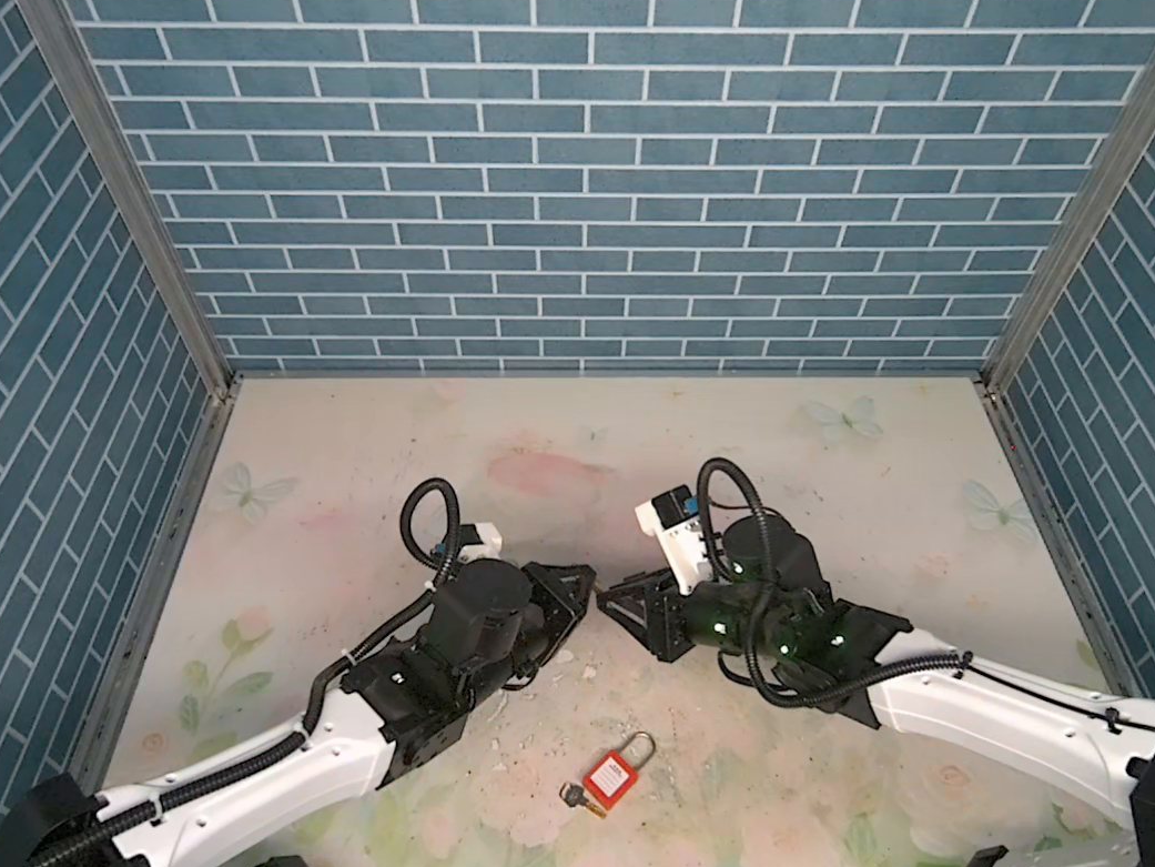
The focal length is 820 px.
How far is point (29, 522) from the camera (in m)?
0.840
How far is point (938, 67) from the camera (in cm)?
91.7
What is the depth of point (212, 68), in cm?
90.9
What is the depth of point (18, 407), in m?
0.821
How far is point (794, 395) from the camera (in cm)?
123.4
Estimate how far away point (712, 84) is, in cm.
92.6
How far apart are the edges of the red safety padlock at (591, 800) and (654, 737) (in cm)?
9.4
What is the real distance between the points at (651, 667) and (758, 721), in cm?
13.0
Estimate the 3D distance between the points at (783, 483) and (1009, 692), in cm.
59.9
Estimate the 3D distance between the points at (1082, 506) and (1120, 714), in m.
0.706
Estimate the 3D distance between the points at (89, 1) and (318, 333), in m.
0.484
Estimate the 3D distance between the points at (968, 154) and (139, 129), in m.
0.995
